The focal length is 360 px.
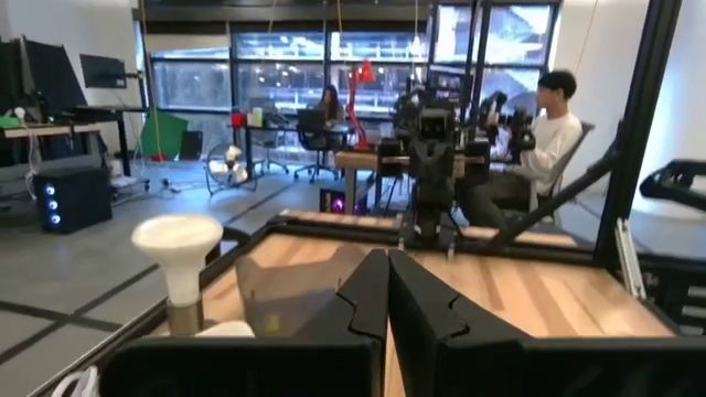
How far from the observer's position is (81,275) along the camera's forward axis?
234.8cm

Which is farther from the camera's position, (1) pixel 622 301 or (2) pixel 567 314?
(1) pixel 622 301

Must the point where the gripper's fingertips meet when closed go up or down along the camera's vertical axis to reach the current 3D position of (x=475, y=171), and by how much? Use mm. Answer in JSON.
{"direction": "up", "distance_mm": 71}

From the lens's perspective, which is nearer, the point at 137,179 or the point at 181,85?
the point at 137,179

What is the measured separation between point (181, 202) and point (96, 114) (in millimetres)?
1198

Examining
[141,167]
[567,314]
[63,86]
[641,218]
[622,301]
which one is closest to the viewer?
[567,314]

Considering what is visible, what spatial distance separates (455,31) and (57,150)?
179.73 inches

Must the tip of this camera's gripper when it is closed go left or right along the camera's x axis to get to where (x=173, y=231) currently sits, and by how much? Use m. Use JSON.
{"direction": "left", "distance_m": 0.206}

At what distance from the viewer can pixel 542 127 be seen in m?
2.26

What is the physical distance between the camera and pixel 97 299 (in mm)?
2081

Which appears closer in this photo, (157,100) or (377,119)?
(377,119)

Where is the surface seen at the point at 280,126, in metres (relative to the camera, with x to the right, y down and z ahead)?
(-0.969, -0.985, 4.642)

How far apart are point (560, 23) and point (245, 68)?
4181 mm

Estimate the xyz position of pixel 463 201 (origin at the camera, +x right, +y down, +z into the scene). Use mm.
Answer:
(728, -6, 2401)

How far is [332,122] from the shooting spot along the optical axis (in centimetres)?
446.9

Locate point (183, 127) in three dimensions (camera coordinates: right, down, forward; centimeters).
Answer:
(-256.5, -111.7, 531.5)

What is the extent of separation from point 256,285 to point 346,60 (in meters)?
4.93

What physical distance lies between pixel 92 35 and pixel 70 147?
6.797 feet

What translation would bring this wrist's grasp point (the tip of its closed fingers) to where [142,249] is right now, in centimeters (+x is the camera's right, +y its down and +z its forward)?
(-23.0, 3.0, 25.7)

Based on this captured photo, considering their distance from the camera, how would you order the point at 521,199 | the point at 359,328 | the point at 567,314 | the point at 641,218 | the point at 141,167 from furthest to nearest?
the point at 141,167 > the point at 641,218 > the point at 521,199 > the point at 567,314 > the point at 359,328

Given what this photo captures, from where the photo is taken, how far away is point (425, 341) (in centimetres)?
6.8

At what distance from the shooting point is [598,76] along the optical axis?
13.271 ft

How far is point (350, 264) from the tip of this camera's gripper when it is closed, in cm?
49.8

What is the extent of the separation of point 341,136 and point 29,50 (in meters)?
3.03

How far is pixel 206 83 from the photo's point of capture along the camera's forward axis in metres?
5.39

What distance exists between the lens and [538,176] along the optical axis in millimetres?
2262

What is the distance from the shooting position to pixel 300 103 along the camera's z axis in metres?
5.22
